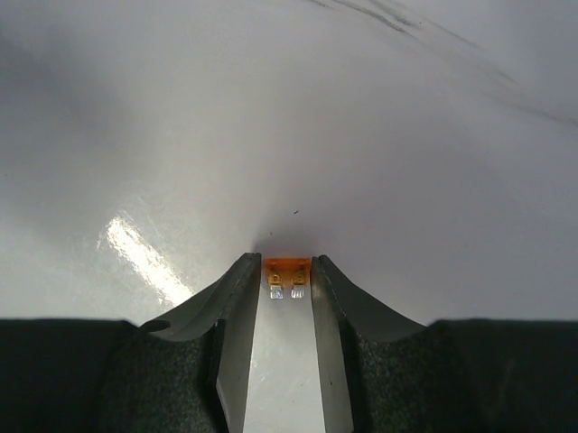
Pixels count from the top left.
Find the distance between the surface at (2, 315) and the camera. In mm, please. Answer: around 153 mm
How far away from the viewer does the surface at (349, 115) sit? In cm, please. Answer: around 13.6 cm
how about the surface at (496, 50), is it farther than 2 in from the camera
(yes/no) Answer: yes
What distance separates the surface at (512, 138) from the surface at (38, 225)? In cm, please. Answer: around 19.6 cm
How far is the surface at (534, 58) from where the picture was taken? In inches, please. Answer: around 5.2 in
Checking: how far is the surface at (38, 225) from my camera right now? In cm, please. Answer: around 14.4 cm
